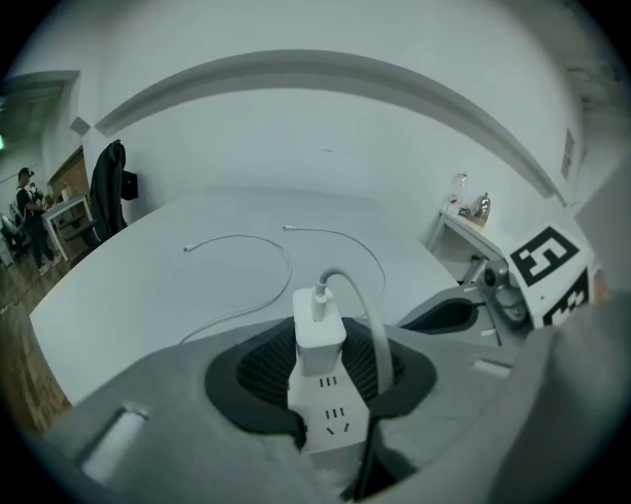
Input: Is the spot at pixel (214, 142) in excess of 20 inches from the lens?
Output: yes
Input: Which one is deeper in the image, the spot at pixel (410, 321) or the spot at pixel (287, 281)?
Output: I think the spot at pixel (287, 281).
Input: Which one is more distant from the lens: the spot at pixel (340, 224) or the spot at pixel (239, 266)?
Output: That's the spot at pixel (340, 224).
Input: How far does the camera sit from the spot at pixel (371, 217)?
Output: I'd say 23.3 inches.
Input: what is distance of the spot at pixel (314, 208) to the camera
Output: About 23.6 inches from the camera.
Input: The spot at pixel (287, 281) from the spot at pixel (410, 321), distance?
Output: Straight line: 7.7 inches.
